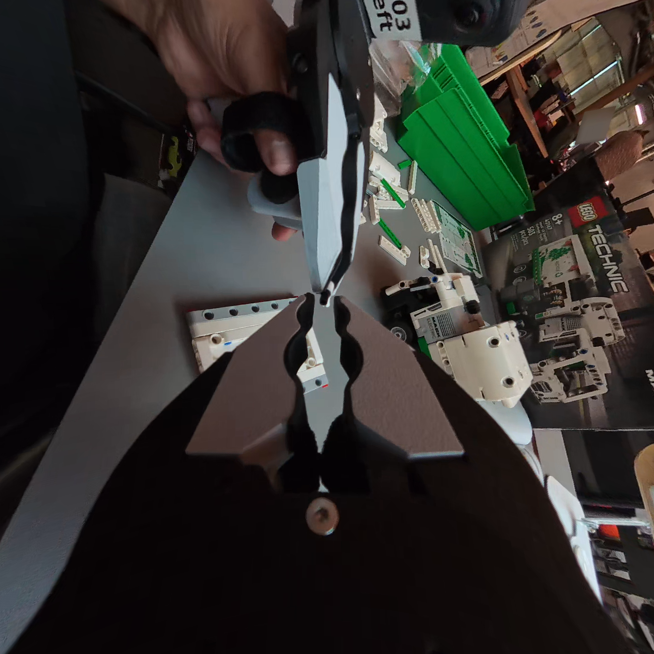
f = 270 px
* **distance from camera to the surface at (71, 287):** 14.0 centimetres
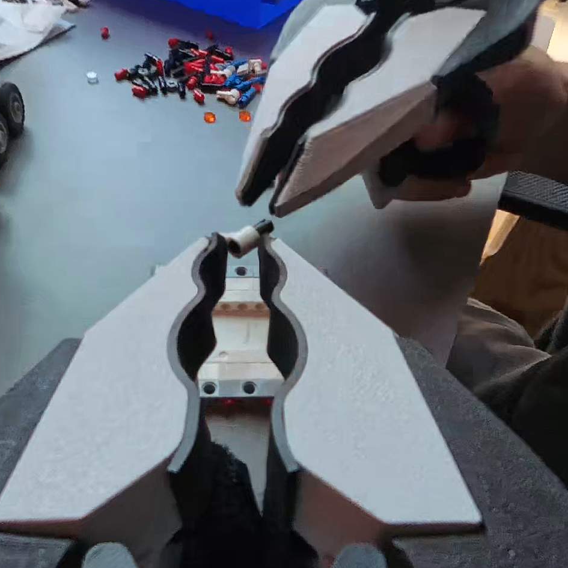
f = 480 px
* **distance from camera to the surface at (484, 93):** 19.0 centimetres
